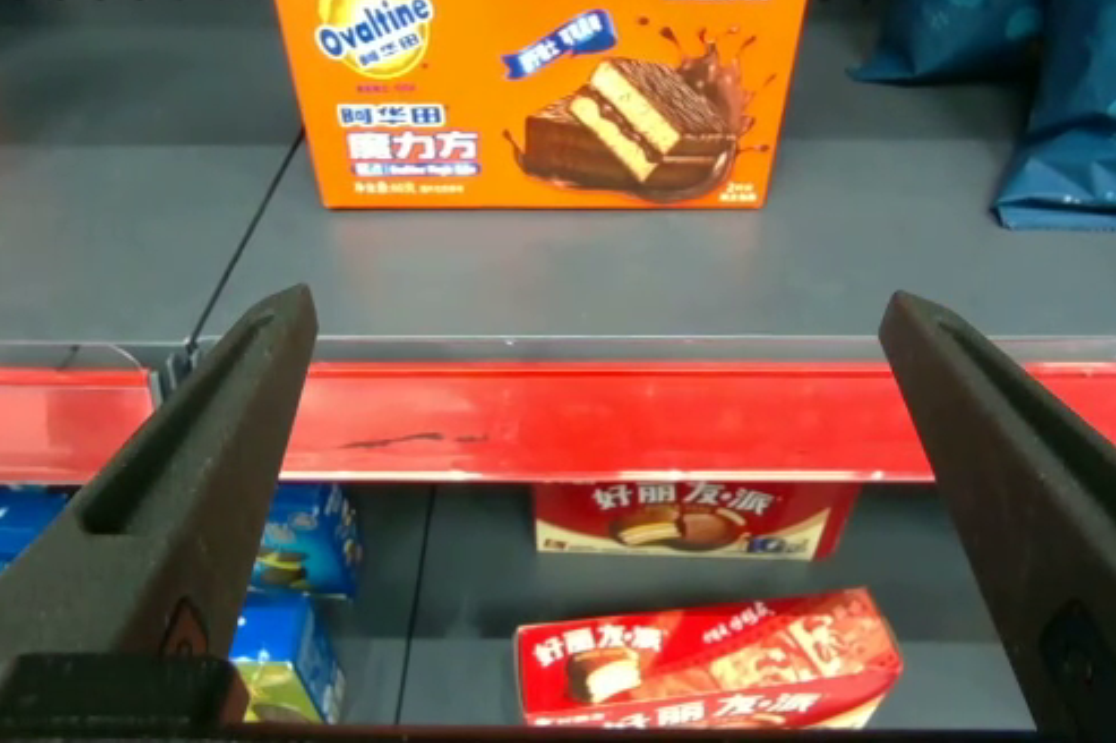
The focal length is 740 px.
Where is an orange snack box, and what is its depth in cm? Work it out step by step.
Pixel: (544, 62)
Edge pixels: (290, 67), (791, 67)
Size in the image = 791 − 290 = 501 px
True size ≈ 18.5 cm
Distance = focal length × true size / size in the image = 740 × 18.5 / 501 = 27.3 cm
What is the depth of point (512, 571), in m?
0.640
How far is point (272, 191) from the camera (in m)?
0.313
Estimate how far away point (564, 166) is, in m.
0.293
